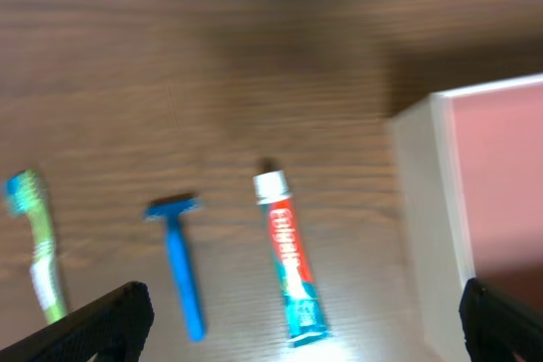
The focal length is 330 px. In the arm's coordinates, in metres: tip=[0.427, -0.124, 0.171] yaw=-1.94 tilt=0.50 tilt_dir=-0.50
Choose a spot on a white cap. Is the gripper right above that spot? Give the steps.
White cap: pixel (272, 187)
Spot straight below the gripper: (281, 232)
Gap right in the picture ≈ -0.007 m
Gap up in the picture ≈ 0.036 m
Picture right, in the arm's axes = (cos(yaw), sin(yaw)) = (cos(-1.94), sin(-1.94)) = (-0.361, -0.933)
Picture up, in the arm's axes = (-sin(yaw), cos(yaw)) = (0.933, -0.361)
Move = gap right * picture right + gap up * picture up = -0.007 * (-0.361, -0.933) + 0.036 * (0.933, -0.361) = (0.036, -0.006) m
Target = tip + move = (0.427, -0.124) + (0.036, -0.006) = (0.463, -0.130) m
Distance to move = sqrt(0.036^2 + (-0.006)^2) = 0.036 m
Lined up (within 0.02 m)? 0.036 >= 0.02, so no
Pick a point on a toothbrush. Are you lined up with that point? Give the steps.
Toothbrush: pixel (26, 197)
Spot straight below the gripper: (281, 232)
Gap right in the picture ≈ -0.207 m
Gap up in the picture ≈ 0.026 m
Picture right, in the arm's axes = (cos(yaw), sin(yaw)) = (cos(-1.94), sin(-1.94)) = (-0.361, -0.933)
Picture up, in the arm's axes = (-sin(yaw), cos(yaw)) = (0.933, -0.361)
Move = gap right * picture right + gap up * picture up = -0.207 * (-0.361, -0.933) + 0.026 * (0.933, -0.361) = (0.099, 0.184) m
Target = tip + move = (0.427, -0.124) + (0.099, 0.184) = (0.526, 0.060) m
Distance to move = sqrt(0.099^2 + 0.184^2) = 0.209 m
Lined up (within 0.02 m)? 0.209 >= 0.02, so no
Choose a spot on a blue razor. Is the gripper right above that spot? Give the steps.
Blue razor: pixel (169, 207)
Spot straight below the gripper: (281, 232)
Gap right in the picture ≈ -0.090 m
Gap up in the picture ≈ 0.019 m
Picture right, in the arm's axes = (cos(yaw), sin(yaw)) = (cos(-1.94), sin(-1.94)) = (-0.361, -0.933)
Picture up, in the arm's axes = (-sin(yaw), cos(yaw)) = (0.933, -0.361)
Move = gap right * picture right + gap up * picture up = -0.090 * (-0.361, -0.933) + 0.019 * (0.933, -0.361) = (0.050, 0.077) m
Target = tip + move = (0.427, -0.124) + (0.050, 0.077) = (0.477, -0.047) m
Distance to move = sqrt(0.050^2 + 0.077^2) = 0.092 m
Lined up (within 0.02 m)? 0.092 >= 0.02, so no
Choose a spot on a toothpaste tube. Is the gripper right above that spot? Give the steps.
Toothpaste tube: pixel (303, 311)
Spot straight below the gripper: (281, 232)
Gap right in the picture ≈ 0.018 m
Gap up in the picture ≈ -0.064 m
Picture right, in the arm's axes = (cos(yaw), sin(yaw)) = (cos(-1.94), sin(-1.94)) = (-0.361, -0.933)
Picture up, in the arm's axes = (-sin(yaw), cos(yaw)) = (0.933, -0.361)
Move = gap right * picture right + gap up * picture up = 0.018 * (-0.361, -0.933) + (-0.064) * (0.933, -0.361) = (-0.066, 0.006) m
Target = tip + move = (0.427, -0.124) + (-0.066, 0.006) = (0.361, -0.118) m
Distance to move = sqrt((-0.066)^2 + 0.006^2) = 0.066 m
Lined up (within 0.02 m)? 0.066 >= 0.02, so no
